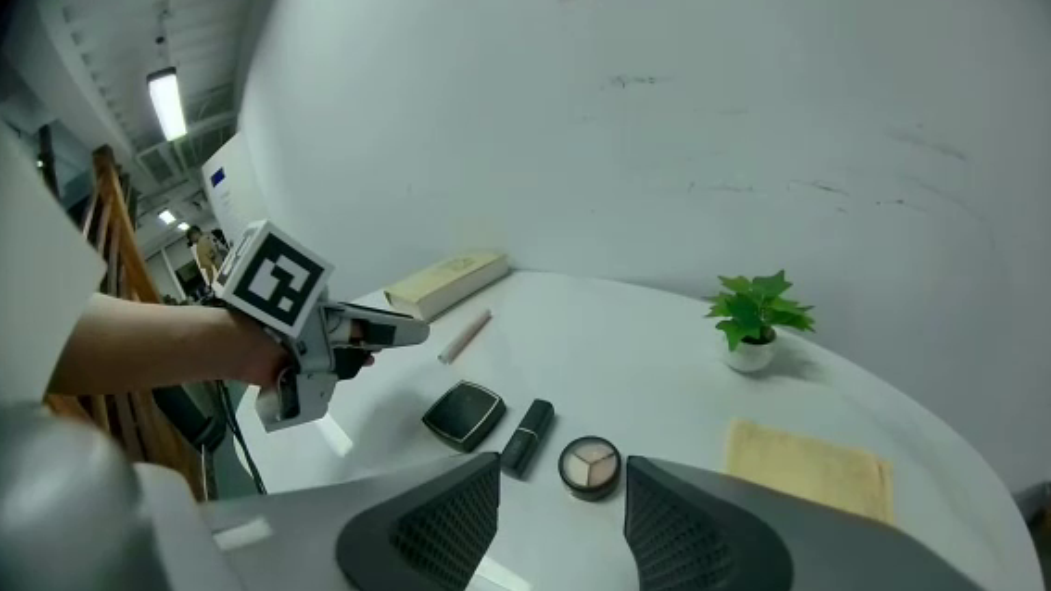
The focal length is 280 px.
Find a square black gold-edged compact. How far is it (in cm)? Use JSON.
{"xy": [462, 419], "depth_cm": 25.5}
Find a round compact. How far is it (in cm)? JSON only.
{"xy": [590, 462], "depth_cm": 21.0}
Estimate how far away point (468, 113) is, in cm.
44.4
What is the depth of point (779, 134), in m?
0.265
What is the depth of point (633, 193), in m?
0.404
